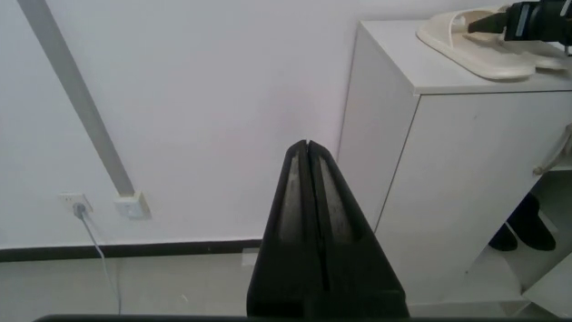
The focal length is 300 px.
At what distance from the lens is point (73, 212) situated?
70.7 centimetres

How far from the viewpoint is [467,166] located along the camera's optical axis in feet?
1.251

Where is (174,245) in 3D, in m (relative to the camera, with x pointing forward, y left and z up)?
(0.821, 0.312, -0.236)

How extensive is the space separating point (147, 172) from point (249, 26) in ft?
1.281

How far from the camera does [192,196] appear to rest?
71.6 centimetres

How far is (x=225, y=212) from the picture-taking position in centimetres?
76.4

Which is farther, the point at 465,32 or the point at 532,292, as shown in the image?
the point at 532,292

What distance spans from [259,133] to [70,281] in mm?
687

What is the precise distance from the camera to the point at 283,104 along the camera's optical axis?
57.9cm

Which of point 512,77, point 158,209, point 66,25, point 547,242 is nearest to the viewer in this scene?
point 512,77

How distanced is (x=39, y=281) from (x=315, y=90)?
2.944 ft

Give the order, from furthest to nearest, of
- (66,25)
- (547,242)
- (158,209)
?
1. (158,209)
2. (547,242)
3. (66,25)

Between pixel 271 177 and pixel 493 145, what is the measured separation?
1.467 feet

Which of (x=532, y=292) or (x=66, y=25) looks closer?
(x=66, y=25)

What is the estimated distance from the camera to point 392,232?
463mm

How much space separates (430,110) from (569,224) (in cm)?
49.9

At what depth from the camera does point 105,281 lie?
0.798 meters

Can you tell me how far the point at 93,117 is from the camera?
1.819ft

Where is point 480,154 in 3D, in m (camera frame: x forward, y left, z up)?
(0.369, -0.243, 0.008)

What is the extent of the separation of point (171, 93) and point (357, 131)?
346 mm

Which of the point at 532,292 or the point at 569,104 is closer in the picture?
the point at 569,104

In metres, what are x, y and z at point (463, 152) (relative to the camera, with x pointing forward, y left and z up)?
(0.363, -0.218, 0.011)

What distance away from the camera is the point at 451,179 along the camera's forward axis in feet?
1.292
